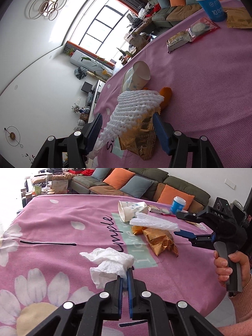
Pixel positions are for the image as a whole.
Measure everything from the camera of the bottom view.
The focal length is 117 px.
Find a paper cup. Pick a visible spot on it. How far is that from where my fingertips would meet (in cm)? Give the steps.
Where the fingertips would meet: pixel (124, 271), depth ≈ 13.1 cm
Paper cup: pixel (131, 210), depth ≈ 29.6 cm
Ahead = object depth − fingertip depth = 29.6 − 13.1 = 16.5 cm
Right of the fingertips ≈ 1.9 cm
Down from the fingertips ≈ -11.5 cm
Straight-line distance = √(ahead² + right² + down²) = √(16.5² + 1.9² + (-11.5)²) = 20.2 cm
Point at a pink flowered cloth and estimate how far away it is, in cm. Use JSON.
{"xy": [51, 237], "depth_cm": 18.3}
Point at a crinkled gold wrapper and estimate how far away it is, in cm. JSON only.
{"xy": [160, 241], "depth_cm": 23.5}
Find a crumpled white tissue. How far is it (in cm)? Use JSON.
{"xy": [111, 265], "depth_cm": 11.9}
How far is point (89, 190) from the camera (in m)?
1.588
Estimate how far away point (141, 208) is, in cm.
30.3
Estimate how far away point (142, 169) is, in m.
1.611
